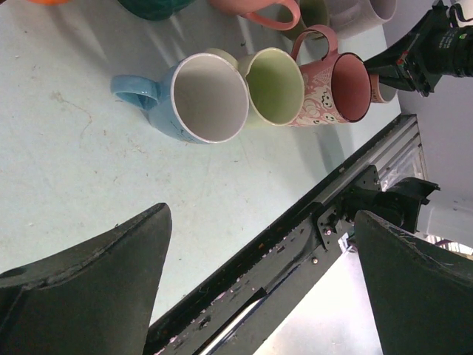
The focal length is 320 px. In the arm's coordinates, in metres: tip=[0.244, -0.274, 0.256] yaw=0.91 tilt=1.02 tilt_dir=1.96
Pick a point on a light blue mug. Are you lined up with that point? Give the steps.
Light blue mug: at (196, 103)
Where the gripper would land if lowered straight down: (116, 187)
Offset right in the picture ≈ 0.075 m
Offset up in the picture ≈ 0.091 m
Picture right, in the arm's axes = (cos(yaw), sin(yaw)) = (cos(0.91), sin(0.91)) = (0.614, 0.790)
Picture up, in the arm's axes = (-sin(yaw), cos(yaw)) = (-0.790, 0.614)
Move = offset right × picture right + offset up × picture up = 0.075 × (0.614, 0.790) + 0.091 × (-0.790, 0.614) = (-0.026, 0.115) m
New position = tip + move = (0.244, -0.274) + (-0.026, 0.115) = (0.218, -0.159) m
Length of the move = √((-0.026)² + 0.115²) = 0.118 m
Lined up (within 0.02 m)? 0.118 ≥ 0.02, so no
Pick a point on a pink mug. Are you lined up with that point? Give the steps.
Pink mug: at (327, 105)
Where the gripper would land if lowered straight down: (116, 187)
Offset right in the picture ≈ 0.216 m
Offset up in the picture ≈ 0.096 m
Picture right, in the arm's axes = (cos(yaw), sin(yaw)) = (cos(0.91), sin(0.91)) = (0.614, 0.790)
Picture up, in the arm's axes = (-sin(yaw), cos(yaw)) = (-0.790, 0.614)
Move = offset right × picture right + offset up × picture up = 0.216 × (0.614, 0.790) + 0.096 × (-0.790, 0.614) = (0.057, 0.230) m
New position = tip + move = (0.244, -0.274) + (0.057, 0.230) = (0.301, -0.044) m
Length of the move = √(0.057² + 0.230²) = 0.237 m
Lined up (within 0.02 m)? 0.237 ≥ 0.02, so no
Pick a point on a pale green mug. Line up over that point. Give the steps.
Pale green mug: at (268, 68)
Where the gripper would land if lowered straight down: (116, 187)
Offset right in the picture ≈ 0.167 m
Offset up in the picture ≈ 0.144 m
Picture right, in the arm's axes = (cos(yaw), sin(yaw)) = (cos(0.91), sin(0.91)) = (0.614, 0.790)
Picture up, in the arm's axes = (-sin(yaw), cos(yaw)) = (-0.790, 0.614)
Move = offset right × picture right + offset up × picture up = 0.167 × (0.614, 0.790) + 0.144 × (-0.790, 0.614) = (-0.011, 0.220) m
New position = tip + move = (0.244, -0.274) + (-0.011, 0.220) = (0.233, -0.054) m
Length of the move = √((-0.011)² + 0.220²) = 0.220 m
Lined up to begin with (within 0.02 m)? 0.220 ≥ 0.02, so no
